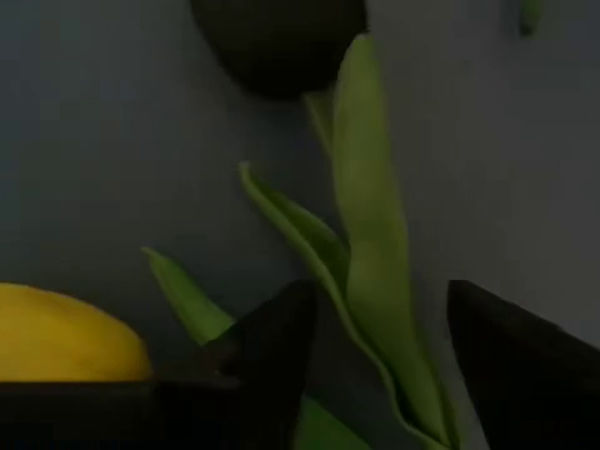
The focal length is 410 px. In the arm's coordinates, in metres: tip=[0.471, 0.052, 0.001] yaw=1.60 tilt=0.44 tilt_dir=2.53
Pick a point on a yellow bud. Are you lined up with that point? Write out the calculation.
Yellow bud: pixel (28, 336)
Spot straight below the gripper: (380, 299)
Error right in the image ≈ -0.069 m
Error up in the image ≈ 0.003 m
Image right, in the arm's axes = (cos(yaw), sin(yaw)) = (cos(1.60), sin(1.60)) = (-0.029, 1.000)
Image up, in the arm's axes = (-sin(yaw), cos(yaw)) = (-1.000, -0.029)
Move = error right · image right + error up · image up = -0.069 · (-0.029, 1.000) + 0.003 · (-1.000, -0.029) = (-0.001, -0.069) m
Goal = tip + move = (0.471, 0.052) + (-0.001, -0.069) = (0.470, -0.017) m
Length of the move = √((-0.001)² + (-0.069)²) = 0.069 m
Lined up (within 0.02 m)? 0.069 ≥ 0.02, so no
